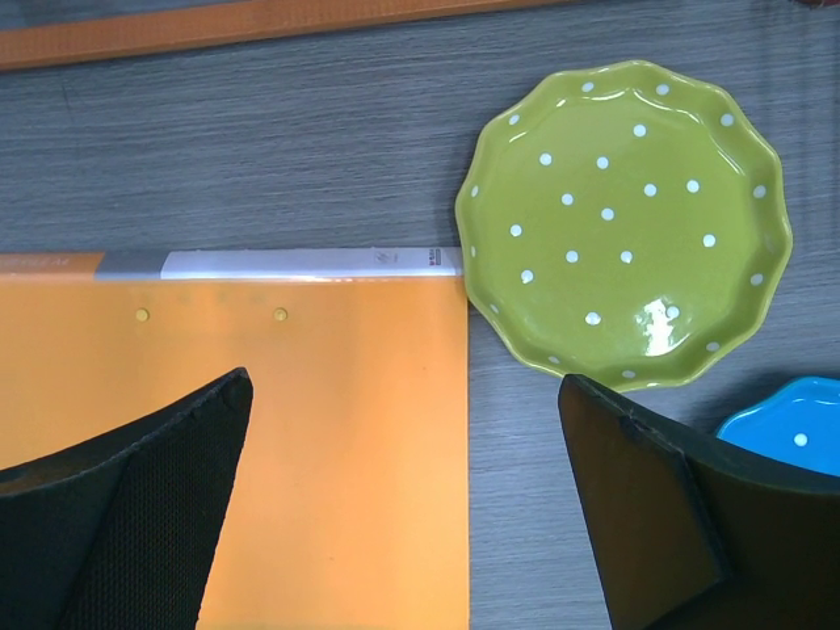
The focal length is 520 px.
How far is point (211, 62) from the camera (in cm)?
33.0
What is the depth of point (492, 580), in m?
0.32
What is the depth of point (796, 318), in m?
0.32
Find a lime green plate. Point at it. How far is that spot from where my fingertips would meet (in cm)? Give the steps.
Where the fingertips would meet: at (409, 381), depth ≈ 14.9 cm
Lime green plate: at (625, 230), depth ≈ 31.4 cm
Ahead = object depth − fingertip depth = 31.4 − 14.9 = 16.5 cm
Right of the fingertips ≈ 12.8 cm
Down from the fingertips ≈ -7.2 cm
Straight-line distance = √(ahead² + right² + down²) = √(16.5² + 12.8² + (-7.2)²) = 22.1 cm
